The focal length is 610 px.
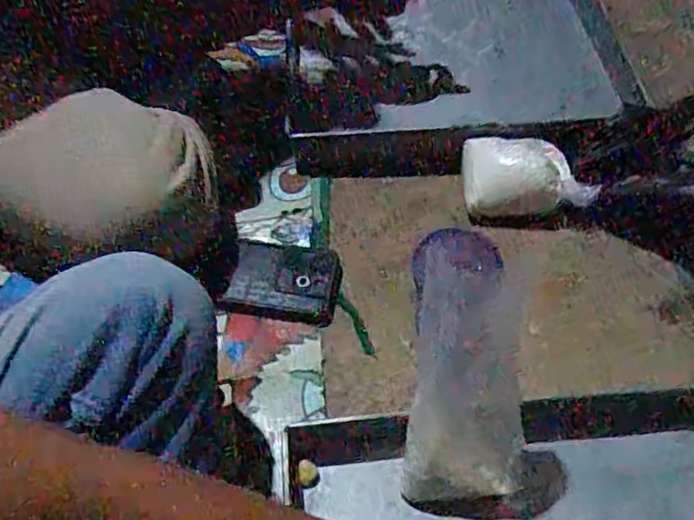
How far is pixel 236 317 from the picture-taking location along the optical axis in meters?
0.595

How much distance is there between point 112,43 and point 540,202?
43.7 centimetres

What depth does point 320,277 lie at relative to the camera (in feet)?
2.000

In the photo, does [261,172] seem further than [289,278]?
Yes

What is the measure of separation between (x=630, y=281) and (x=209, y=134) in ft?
1.494

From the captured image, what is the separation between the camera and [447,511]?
1.630 feet

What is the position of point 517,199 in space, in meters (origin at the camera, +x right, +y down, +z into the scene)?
(0.182, -0.065, 0.647)

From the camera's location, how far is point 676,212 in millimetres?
599

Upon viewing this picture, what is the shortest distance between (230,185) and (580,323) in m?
0.388

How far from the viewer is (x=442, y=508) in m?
0.498

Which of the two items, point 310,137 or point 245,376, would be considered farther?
point 310,137

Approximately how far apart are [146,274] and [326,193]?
293 mm

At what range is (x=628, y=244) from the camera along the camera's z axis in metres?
0.623

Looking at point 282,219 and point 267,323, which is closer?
point 267,323

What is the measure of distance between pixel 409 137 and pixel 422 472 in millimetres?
365

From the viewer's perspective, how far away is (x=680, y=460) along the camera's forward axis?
0.519 meters

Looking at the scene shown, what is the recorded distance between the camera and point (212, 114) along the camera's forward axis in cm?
61.0

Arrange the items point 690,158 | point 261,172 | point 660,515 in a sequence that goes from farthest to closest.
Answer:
point 261,172 → point 690,158 → point 660,515

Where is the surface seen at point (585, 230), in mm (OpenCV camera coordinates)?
(249, -31, 634)

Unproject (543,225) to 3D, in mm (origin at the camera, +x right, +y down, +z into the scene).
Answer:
(209, -37, 645)

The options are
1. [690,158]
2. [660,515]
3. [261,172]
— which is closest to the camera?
[660,515]

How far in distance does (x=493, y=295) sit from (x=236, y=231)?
0.281m

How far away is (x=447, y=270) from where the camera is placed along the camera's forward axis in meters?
0.617
